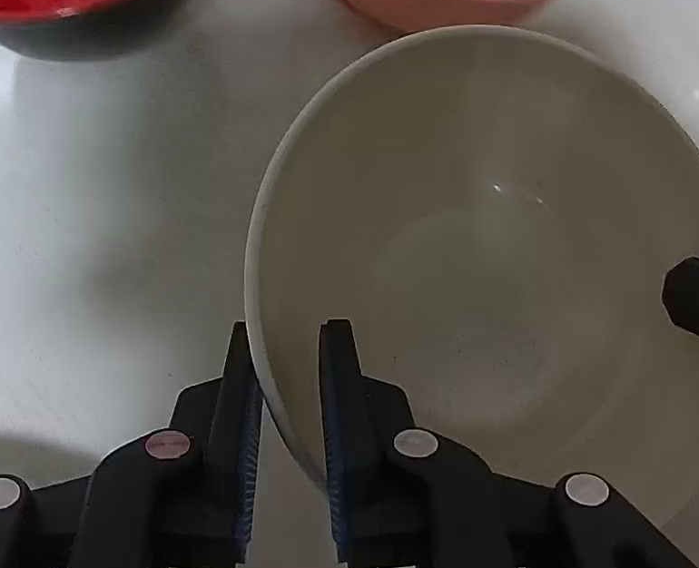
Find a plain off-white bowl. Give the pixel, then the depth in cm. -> (488, 215), 16.4 cm
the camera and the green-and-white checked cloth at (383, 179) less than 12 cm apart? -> No green-and-white checked cloth in view, so I can't say.
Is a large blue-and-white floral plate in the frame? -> Nope.
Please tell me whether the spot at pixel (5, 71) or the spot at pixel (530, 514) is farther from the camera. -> Between the spot at pixel (5, 71) and the spot at pixel (530, 514), the more distant from the lens is the spot at pixel (5, 71).
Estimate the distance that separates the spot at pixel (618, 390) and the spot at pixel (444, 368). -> The actual distance between the spot at pixel (618, 390) and the spot at pixel (444, 368) is close to 5.1 cm.
